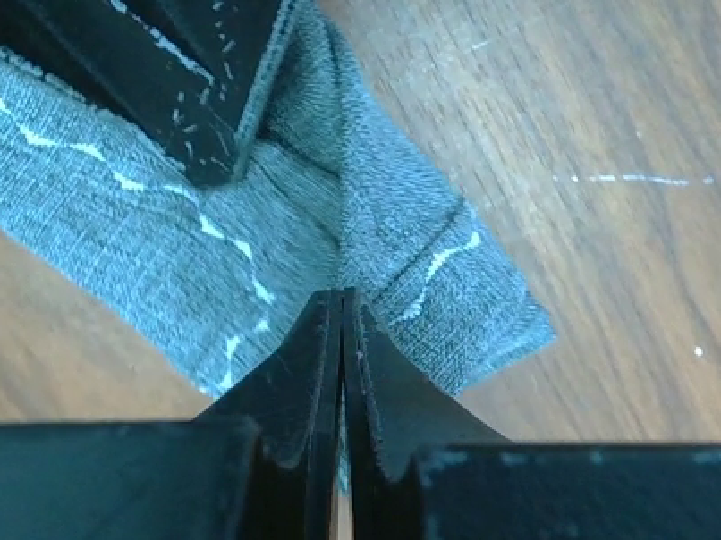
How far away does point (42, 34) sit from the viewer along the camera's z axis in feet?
0.385

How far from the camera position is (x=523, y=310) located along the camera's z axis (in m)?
0.174

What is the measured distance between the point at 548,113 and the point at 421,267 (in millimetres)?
59

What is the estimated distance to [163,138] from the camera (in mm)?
148

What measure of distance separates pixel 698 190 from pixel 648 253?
0.071 ft

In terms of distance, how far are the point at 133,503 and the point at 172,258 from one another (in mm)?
138

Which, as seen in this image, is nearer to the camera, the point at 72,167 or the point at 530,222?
the point at 72,167

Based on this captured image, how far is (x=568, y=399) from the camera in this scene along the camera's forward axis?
0.215 m

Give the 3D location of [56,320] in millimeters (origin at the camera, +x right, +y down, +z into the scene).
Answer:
(-85, 14, 196)

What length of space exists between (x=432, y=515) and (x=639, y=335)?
0.632 ft

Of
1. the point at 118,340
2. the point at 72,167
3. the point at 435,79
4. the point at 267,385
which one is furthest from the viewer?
the point at 118,340

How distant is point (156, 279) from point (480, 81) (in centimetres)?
9.5

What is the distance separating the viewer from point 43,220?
6.25 inches

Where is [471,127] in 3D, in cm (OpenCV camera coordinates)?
(2.9, -3.7, 18.3)

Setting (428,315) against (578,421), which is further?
(578,421)

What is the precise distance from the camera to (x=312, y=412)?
0.281 ft

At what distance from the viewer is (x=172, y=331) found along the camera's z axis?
0.171 metres

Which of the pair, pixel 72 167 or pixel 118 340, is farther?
pixel 118 340

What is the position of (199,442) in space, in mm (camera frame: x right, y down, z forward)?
(-8, 8, 34)

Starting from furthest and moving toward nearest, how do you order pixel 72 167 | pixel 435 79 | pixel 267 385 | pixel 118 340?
pixel 118 340
pixel 435 79
pixel 72 167
pixel 267 385

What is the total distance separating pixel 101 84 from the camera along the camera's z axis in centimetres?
13.2

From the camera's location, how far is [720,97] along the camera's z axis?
0.604 feet

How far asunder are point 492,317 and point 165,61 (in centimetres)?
9.3
